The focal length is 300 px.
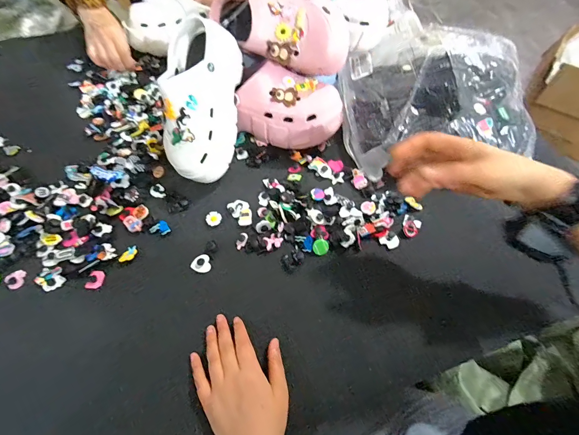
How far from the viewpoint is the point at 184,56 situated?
0.504 meters

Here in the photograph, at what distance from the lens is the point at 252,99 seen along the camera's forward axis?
1.705 feet

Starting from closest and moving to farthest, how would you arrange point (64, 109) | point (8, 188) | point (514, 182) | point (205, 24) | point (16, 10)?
1. point (514, 182)
2. point (205, 24)
3. point (8, 188)
4. point (64, 109)
5. point (16, 10)

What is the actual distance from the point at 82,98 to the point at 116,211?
0.322m

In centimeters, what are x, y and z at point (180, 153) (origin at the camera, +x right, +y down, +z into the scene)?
(-16.9, -10.0, 47.4)

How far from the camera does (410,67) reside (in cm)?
54.3

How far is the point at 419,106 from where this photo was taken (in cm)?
49.5

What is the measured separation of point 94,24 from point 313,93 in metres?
0.490

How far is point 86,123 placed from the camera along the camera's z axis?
60.9cm

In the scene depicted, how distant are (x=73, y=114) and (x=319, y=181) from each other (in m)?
0.526

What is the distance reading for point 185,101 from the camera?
447 mm

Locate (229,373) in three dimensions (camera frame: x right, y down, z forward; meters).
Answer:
(-0.070, 0.181, 0.353)

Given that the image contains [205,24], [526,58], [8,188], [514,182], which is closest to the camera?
[514,182]

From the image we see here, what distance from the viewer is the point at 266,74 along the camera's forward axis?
511mm

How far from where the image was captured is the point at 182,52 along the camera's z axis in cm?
50.3

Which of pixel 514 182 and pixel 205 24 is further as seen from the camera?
pixel 205 24

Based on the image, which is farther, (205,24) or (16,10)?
(16,10)

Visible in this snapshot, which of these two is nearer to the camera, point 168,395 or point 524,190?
point 524,190

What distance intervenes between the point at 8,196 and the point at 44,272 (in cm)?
17.5

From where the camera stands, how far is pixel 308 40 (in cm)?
47.7

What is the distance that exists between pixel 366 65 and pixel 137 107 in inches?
17.94

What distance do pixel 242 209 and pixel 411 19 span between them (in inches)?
19.38

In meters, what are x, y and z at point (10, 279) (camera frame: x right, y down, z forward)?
(-0.403, 0.090, 0.440)
